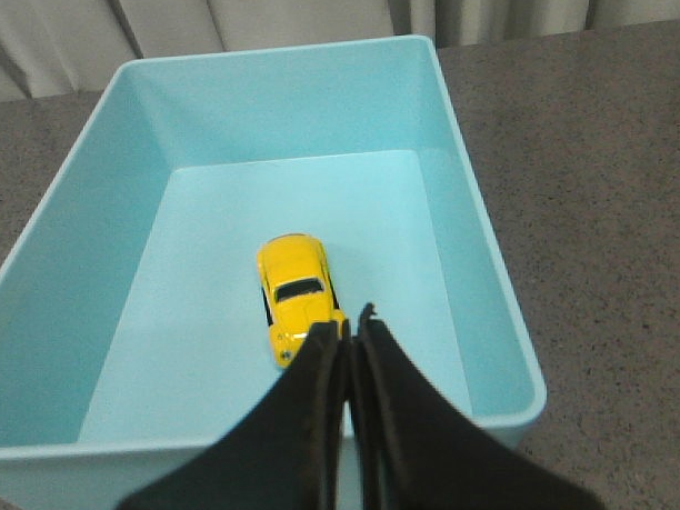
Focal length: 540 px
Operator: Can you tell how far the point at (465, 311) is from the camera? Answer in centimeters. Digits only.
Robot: 30.9
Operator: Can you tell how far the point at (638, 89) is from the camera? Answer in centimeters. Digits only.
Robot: 50.6
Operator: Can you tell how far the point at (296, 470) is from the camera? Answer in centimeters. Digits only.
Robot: 6.3
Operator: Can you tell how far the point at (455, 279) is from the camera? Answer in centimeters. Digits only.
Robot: 32.9
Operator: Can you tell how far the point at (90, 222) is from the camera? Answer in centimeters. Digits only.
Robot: 34.3
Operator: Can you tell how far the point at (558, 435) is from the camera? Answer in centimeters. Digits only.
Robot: 29.0
